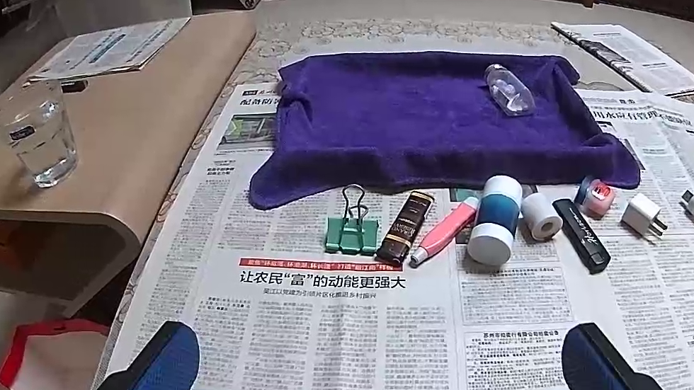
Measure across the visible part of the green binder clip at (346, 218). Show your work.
Physical size ≈ 4.2 cm
Endpoints: (328, 217), (377, 221)
Apparent size = √((377 - 328)² + (221 - 217)²) = 49 px
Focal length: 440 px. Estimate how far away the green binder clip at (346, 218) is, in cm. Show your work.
Distance = focal length · physical size / apparent size = 440 · 4.2 / 49 = 37.7 cm
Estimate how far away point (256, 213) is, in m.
0.393
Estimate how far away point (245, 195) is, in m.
0.410
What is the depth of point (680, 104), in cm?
54.2
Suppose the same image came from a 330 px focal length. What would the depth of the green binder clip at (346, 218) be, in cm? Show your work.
Distance = focal length · physical size / apparent size = 330 · 4.2 / 49 = 28.3 cm
